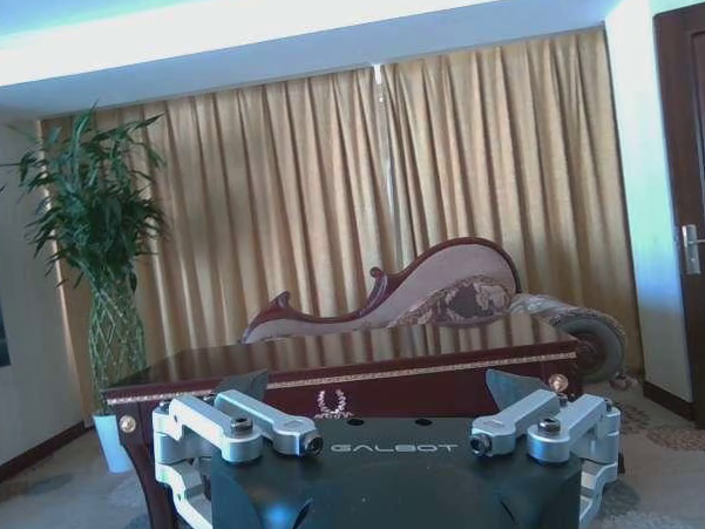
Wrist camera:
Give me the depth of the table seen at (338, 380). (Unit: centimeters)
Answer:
about 111.4 cm
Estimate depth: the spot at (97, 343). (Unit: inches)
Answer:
about 105.7 in
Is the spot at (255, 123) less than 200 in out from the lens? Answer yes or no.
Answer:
yes
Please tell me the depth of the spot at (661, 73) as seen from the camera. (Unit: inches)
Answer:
about 86.5 in
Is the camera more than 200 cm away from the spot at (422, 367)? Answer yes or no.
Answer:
no
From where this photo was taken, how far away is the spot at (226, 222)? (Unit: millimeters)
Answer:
about 3354 mm
